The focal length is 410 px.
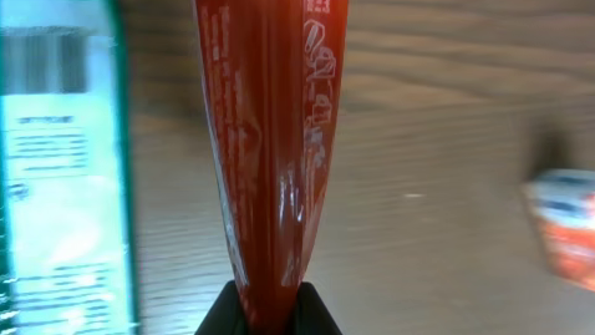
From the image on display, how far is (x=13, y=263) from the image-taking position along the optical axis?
0.569 ft

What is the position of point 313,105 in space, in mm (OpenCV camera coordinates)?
(3, -11, 73)

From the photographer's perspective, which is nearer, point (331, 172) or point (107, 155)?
point (107, 155)

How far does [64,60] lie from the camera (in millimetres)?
175

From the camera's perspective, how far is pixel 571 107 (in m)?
0.279

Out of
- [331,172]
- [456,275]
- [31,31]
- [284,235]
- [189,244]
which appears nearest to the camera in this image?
[284,235]

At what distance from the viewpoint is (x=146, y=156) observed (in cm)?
20.4

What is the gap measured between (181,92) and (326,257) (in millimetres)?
123

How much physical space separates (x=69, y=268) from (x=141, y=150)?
0.065 m

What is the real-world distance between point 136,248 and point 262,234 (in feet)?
0.507

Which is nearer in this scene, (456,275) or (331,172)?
(331,172)

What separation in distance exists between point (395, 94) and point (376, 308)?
12.8 cm

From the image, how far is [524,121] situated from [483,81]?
40 millimetres

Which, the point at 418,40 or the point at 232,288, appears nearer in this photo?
the point at 232,288

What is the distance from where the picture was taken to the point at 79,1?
177mm

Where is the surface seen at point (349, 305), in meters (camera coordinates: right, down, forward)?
(0.030, 0.082, 0.243)

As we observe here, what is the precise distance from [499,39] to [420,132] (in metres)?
0.081

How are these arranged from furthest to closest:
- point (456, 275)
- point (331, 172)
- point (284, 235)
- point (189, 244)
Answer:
point (456, 275)
point (331, 172)
point (189, 244)
point (284, 235)

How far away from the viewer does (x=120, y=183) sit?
18.7cm

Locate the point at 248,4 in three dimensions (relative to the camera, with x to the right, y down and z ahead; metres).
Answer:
(-0.008, -0.026, 0.064)

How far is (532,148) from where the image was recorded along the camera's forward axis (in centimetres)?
27.2

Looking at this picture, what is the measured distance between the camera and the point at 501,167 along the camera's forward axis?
26.6 centimetres

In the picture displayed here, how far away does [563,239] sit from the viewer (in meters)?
0.261
